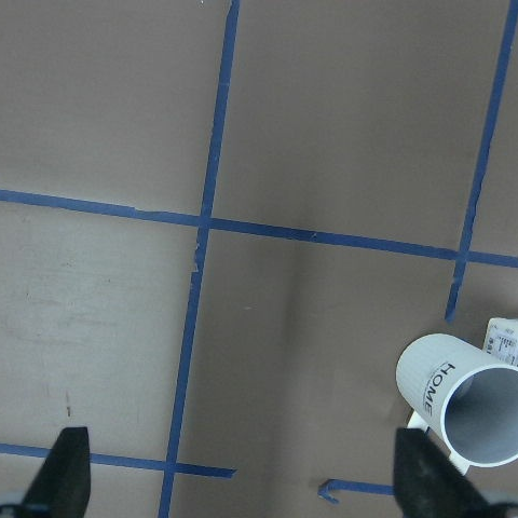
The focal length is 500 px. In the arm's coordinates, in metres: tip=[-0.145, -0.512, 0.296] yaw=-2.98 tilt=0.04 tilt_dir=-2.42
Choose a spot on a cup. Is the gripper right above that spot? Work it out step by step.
Cup: at (480, 401)
Where the gripper would land: (204, 293)
Error right in the image ≈ 0.247 m
Error up in the image ≈ -0.102 m
Image right, in the arm's axes = (cos(yaw), sin(yaw)) = (cos(-2.98), sin(-2.98)) = (-0.987, -0.161)
Image up, in the arm's axes = (-sin(yaw), cos(yaw)) = (0.161, -0.987)
Move = error right · image right + error up · image up = 0.247 · (-0.987, -0.161) + (-0.102) · (0.161, -0.987) = (-0.260, 0.061) m
Goal = tip + move = (-0.145, -0.512) + (-0.260, 0.061) = (-0.405, -0.451) m
Length of the move = √((-0.260)² + 0.061²) = 0.267 m
Lined up (within 0.02 m)? 0.267 ≥ 0.02, so no
